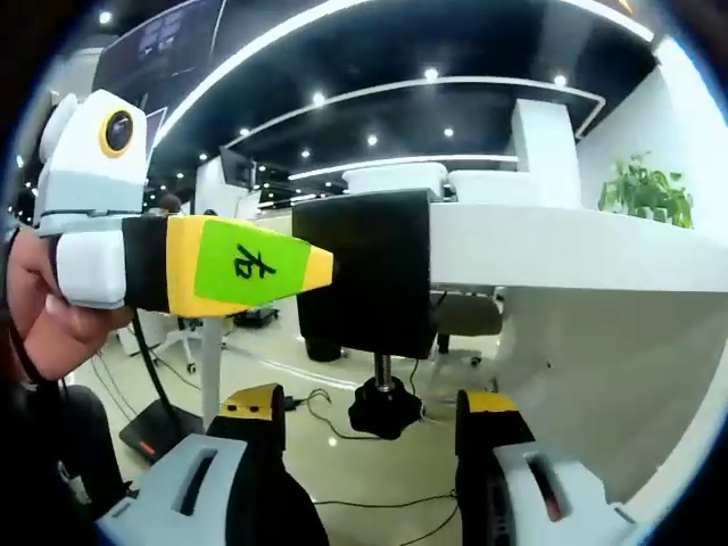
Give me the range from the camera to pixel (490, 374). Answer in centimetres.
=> 110.4 cm
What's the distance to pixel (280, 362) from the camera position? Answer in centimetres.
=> 131.7 cm
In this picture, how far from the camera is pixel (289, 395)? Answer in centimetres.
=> 100.9 cm
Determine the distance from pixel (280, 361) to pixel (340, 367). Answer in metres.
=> 0.388 m
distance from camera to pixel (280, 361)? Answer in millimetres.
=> 1326 mm
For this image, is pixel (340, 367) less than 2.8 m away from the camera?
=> yes
